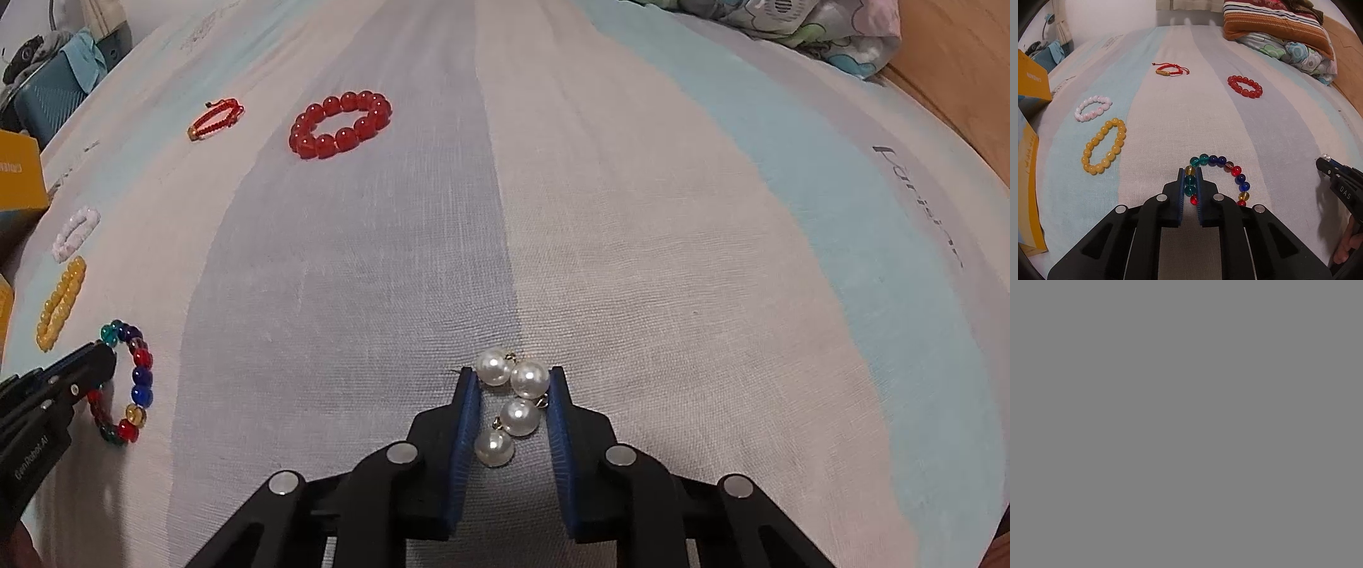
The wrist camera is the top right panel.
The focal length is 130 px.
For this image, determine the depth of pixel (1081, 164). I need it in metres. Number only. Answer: 0.119
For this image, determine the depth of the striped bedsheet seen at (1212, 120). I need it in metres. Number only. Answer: 0.164
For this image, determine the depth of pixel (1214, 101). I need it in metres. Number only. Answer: 0.189
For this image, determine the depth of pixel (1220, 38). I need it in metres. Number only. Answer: 0.562
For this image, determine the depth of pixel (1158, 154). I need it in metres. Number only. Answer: 0.133
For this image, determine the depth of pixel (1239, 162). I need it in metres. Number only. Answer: 0.131
